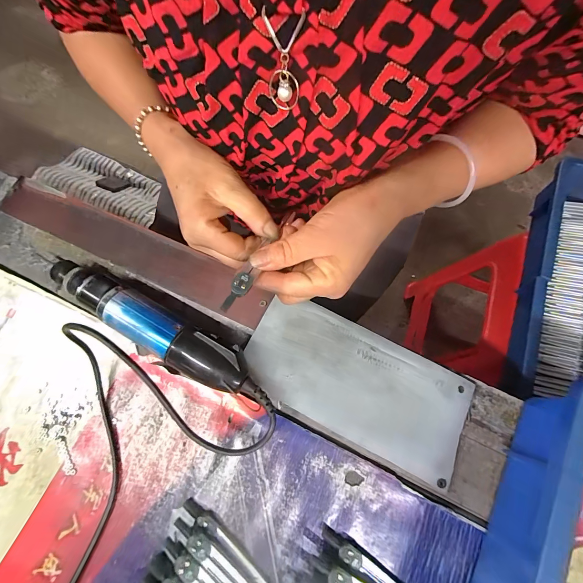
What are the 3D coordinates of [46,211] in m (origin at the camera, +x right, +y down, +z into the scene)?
(-0.270, -0.088, 0.325)

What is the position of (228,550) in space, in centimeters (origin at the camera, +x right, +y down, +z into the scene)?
(-5.0, 20.5, 23.4)

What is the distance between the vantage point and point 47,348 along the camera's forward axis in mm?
283

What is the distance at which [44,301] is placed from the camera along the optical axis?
29.8 cm

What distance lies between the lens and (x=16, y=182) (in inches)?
13.17

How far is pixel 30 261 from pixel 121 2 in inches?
10.04

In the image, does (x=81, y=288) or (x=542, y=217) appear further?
(x=542, y=217)

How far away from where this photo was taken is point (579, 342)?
1.364 ft

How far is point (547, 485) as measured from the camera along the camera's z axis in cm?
18.7

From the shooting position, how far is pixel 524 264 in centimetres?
46.6

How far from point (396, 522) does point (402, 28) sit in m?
0.338

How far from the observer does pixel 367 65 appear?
172 mm

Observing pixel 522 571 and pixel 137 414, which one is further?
pixel 137 414

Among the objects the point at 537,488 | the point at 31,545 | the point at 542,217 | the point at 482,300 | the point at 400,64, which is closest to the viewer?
the point at 400,64

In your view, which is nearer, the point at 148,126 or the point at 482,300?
the point at 148,126

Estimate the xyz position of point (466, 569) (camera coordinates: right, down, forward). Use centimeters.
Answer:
(13.6, 21.7, 23.0)

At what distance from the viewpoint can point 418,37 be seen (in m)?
0.158

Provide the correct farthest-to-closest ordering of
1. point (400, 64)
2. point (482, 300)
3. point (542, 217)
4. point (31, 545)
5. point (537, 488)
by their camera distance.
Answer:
point (482, 300) → point (542, 217) → point (31, 545) → point (537, 488) → point (400, 64)

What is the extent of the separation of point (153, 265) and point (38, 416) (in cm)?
16.9

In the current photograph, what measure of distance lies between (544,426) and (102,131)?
63.78 inches

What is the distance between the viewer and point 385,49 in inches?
6.49

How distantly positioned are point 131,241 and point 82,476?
22.0 cm

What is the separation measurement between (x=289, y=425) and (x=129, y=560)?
163 millimetres
